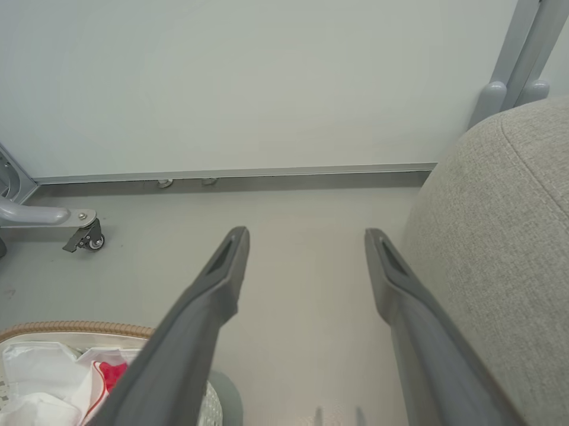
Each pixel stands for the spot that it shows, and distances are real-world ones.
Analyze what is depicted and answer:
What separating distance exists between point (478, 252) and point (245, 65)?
418 mm

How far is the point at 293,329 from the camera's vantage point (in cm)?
44.3

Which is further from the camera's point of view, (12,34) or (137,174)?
(137,174)

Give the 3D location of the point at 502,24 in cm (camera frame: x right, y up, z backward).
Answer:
(30.5, 26.5, -37.9)

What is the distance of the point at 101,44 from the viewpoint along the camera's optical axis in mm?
446

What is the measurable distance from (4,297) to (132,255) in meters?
0.252

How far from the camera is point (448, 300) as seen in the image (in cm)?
21.0

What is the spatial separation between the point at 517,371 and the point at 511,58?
467mm

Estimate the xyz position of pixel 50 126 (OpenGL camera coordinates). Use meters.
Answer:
(-0.453, 0.169, -0.565)

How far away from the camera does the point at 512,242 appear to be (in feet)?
0.540

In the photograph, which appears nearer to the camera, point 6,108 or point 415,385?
point 415,385

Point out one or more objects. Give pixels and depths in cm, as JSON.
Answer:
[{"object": "caster", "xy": [86, 236], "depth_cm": 56.8}, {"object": "basket", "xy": [53, 326], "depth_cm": 33.5}, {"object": "seat", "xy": [557, 225], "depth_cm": 14.8}]

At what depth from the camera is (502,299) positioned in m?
0.161

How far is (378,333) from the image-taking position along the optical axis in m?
0.423

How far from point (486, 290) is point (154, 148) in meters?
0.590

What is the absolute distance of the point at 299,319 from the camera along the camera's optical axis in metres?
0.454

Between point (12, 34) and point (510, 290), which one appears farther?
point (12, 34)

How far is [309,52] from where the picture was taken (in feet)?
1.418
